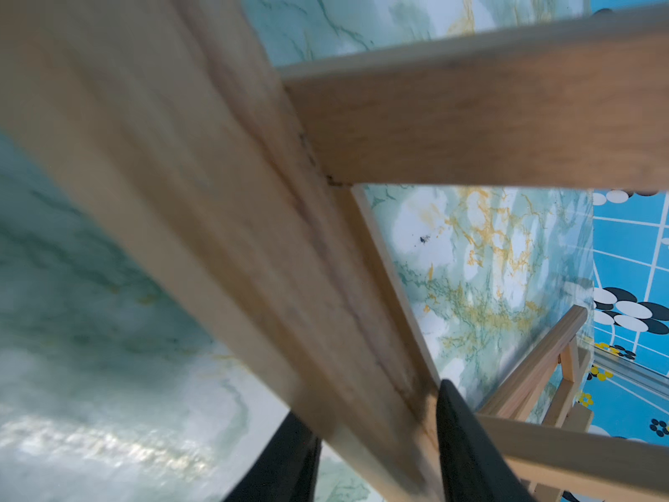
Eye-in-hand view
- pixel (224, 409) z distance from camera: 110 mm
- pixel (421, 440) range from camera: 94 mm
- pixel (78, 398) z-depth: 87 mm
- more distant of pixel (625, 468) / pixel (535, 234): Pixel (535, 234)
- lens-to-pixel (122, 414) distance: 93 mm
